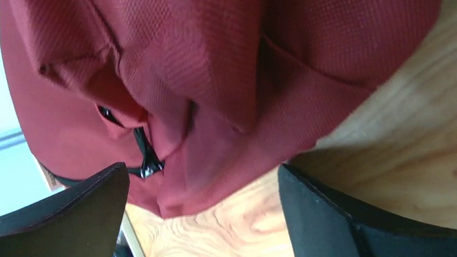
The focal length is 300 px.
left or right of the gripper, the red fabric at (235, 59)? Use a full sentence.
=> To line up with the red fabric, the gripper must shift right.
